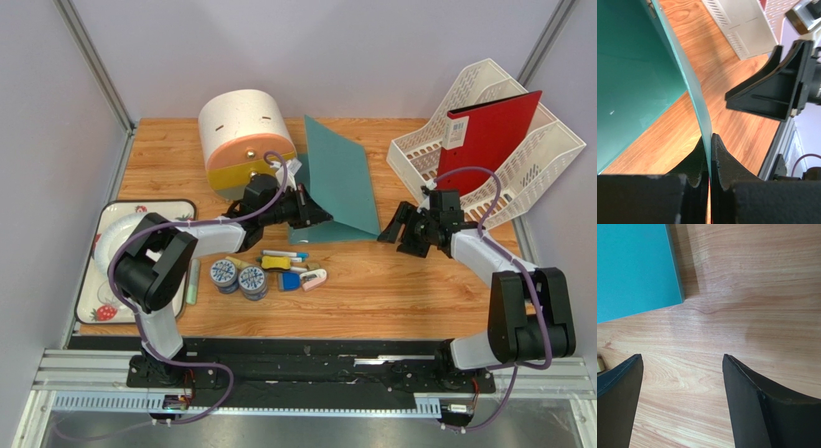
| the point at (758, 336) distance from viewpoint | 7 in |
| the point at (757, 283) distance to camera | 6 in |
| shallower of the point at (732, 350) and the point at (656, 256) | the point at (656, 256) |
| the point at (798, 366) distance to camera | 6 in |
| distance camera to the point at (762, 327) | 6 in |
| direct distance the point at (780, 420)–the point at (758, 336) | 4 in |
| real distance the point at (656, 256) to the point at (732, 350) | 4 in |
